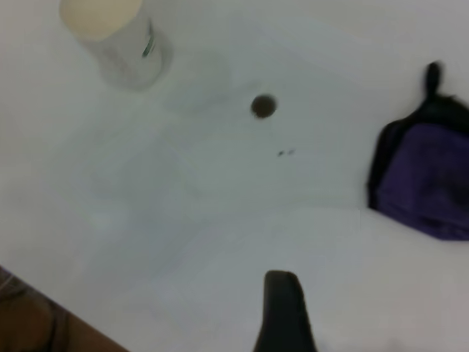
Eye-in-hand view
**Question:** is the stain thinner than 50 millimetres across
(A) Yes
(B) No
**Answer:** (A) Yes

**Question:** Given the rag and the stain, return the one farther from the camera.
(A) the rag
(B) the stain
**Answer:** (B) the stain

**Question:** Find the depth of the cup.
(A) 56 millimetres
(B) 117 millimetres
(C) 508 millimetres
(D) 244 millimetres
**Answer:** (C) 508 millimetres

